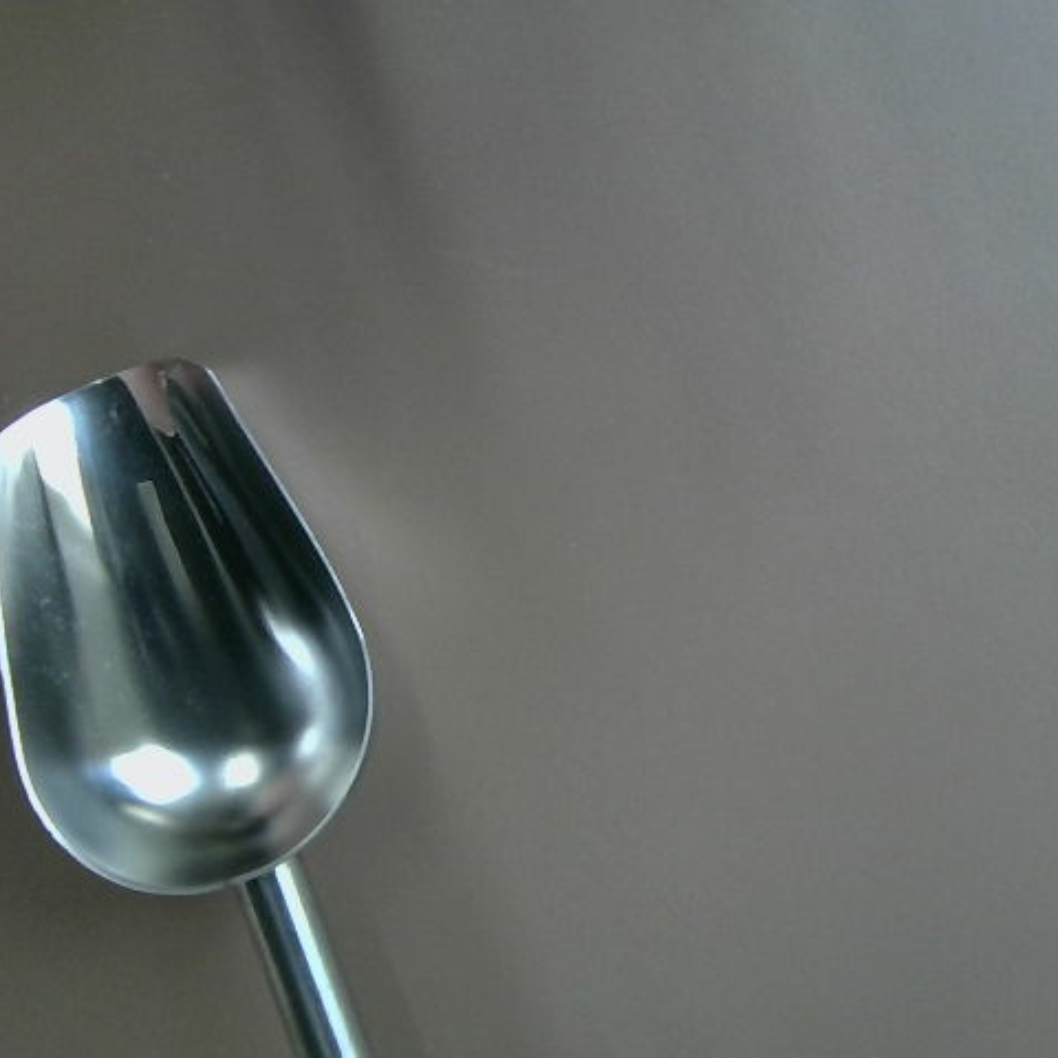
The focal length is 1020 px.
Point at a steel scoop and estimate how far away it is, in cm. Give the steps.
Position in the image: (179, 640)
Edge pixels: (13, 749), (368, 690)
Apparent span = √((368 - 13)² + (749 - 690)²) = 360 px
True span ≈ 9.4 cm
Depth = focal length · true span / apparent span = 1020 · 9.4 / 360 = 26.6 cm
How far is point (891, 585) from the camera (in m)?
0.315
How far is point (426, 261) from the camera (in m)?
0.300
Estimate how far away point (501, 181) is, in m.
0.300
